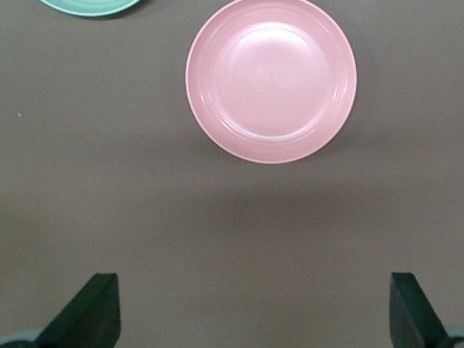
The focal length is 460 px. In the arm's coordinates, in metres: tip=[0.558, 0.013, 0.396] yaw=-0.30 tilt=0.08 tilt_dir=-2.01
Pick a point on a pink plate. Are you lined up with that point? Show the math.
Pink plate: pixel (272, 77)
Going straight down, the gripper lands at: (280, 104)
Gap right in the image ≈ -0.009 m
Gap up in the image ≈ 0.033 m
Image right, in the arm's axes = (cos(yaw), sin(yaw)) = (cos(-0.30), sin(-0.30)) = (0.955, -0.296)
Image up, in the arm's axes = (-sin(yaw), cos(yaw)) = (0.296, 0.955)
Move = gap right × image right + gap up × image up = -0.009 × (0.955, -0.296) + 0.033 × (0.296, 0.955) = (0.001, 0.034) m
Goal = tip + move = (0.558, 0.013) + (0.001, 0.034) = (0.559, 0.047) m
Length of the move = √(0.001² + 0.034²) = 0.034 m
Lined up (within 0.02 m)? 0.034 ≥ 0.02, so no
